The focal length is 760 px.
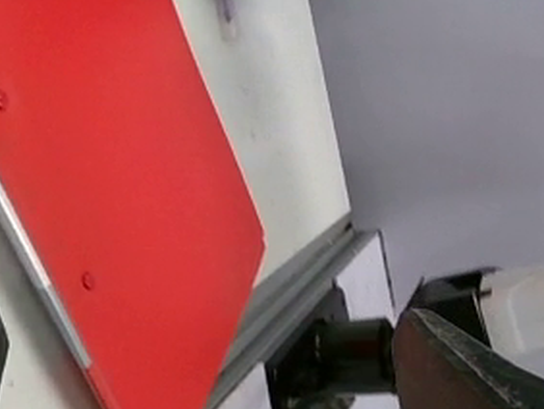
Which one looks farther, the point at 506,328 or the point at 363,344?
the point at 363,344

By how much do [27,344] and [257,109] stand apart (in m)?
0.338

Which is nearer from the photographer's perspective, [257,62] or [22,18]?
[22,18]

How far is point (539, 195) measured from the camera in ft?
2.719

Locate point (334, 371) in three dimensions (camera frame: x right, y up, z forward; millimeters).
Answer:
(49, -132, 599)

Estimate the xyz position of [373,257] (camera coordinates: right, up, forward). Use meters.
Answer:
(0.112, -0.060, 0.855)

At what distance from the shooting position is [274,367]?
1.809ft

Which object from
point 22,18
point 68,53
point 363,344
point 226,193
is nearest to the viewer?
point 22,18

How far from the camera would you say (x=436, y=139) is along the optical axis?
84.9cm

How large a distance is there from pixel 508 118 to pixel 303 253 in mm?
296

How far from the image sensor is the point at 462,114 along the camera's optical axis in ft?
2.738

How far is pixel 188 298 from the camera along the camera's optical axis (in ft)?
1.384

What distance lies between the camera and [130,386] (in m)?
0.348

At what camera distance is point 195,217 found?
0.455 meters

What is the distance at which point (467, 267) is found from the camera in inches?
34.24

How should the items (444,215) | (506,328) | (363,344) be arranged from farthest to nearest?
(444,215), (363,344), (506,328)

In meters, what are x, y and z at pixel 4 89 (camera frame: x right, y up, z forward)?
(-0.107, 0.046, 0.298)

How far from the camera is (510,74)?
31.95 inches

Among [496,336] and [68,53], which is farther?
[496,336]

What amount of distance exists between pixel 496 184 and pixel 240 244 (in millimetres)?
422

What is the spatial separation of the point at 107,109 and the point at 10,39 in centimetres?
7.6

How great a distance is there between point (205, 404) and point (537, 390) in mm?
371

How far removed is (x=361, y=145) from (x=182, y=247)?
47.9cm
